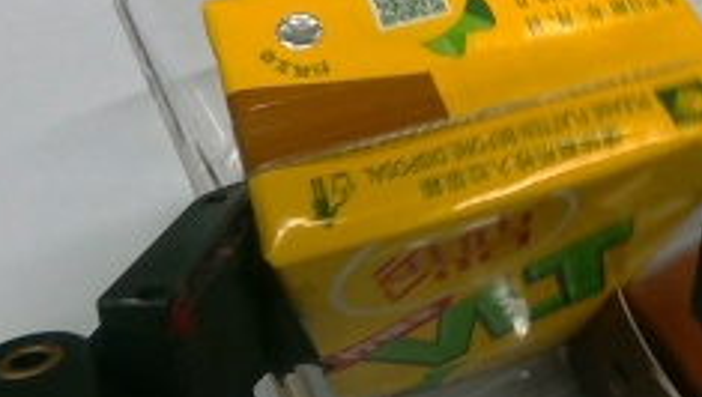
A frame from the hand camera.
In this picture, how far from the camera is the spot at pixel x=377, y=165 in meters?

0.079

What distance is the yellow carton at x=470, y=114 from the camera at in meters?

0.079

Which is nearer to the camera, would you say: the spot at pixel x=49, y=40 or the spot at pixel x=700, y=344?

spot at pixel x=700, y=344

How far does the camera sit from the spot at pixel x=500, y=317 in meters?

0.117

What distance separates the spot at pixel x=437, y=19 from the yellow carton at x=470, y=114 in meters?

0.014

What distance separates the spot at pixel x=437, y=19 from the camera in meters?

0.084

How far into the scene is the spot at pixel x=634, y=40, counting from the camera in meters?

0.079

